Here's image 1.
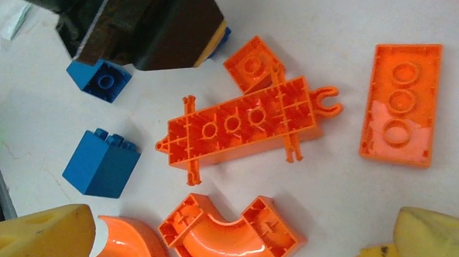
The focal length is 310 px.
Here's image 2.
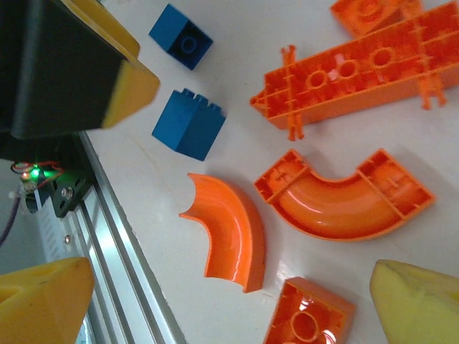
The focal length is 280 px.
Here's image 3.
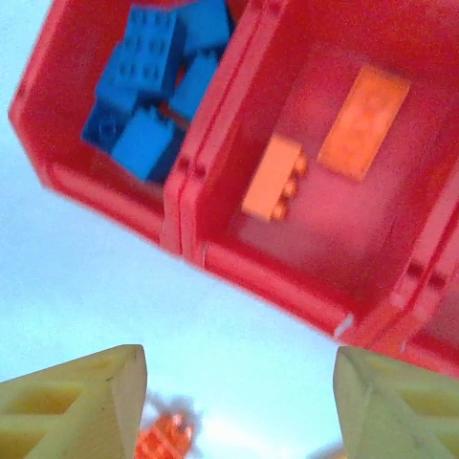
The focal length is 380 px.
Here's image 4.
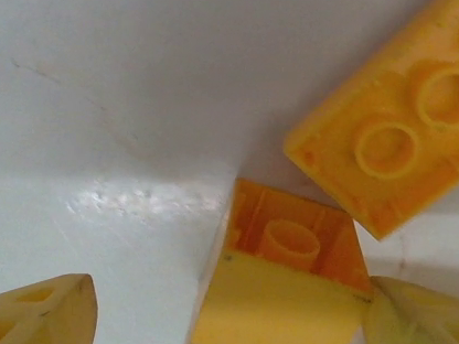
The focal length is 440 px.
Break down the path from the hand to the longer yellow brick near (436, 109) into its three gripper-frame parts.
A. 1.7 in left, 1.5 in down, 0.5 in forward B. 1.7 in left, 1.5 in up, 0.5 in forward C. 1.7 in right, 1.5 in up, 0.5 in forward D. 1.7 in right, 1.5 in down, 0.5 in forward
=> C
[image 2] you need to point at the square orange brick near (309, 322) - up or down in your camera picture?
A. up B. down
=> B
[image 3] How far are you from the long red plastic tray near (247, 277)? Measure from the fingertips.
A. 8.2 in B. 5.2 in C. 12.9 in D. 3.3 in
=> B
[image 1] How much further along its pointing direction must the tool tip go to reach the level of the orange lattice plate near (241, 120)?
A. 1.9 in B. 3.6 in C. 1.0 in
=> B
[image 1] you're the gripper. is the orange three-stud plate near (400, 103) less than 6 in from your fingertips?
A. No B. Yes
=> B
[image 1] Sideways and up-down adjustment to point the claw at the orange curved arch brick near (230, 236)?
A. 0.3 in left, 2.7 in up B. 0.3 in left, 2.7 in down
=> B
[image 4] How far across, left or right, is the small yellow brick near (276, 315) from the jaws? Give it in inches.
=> 0.4 in right
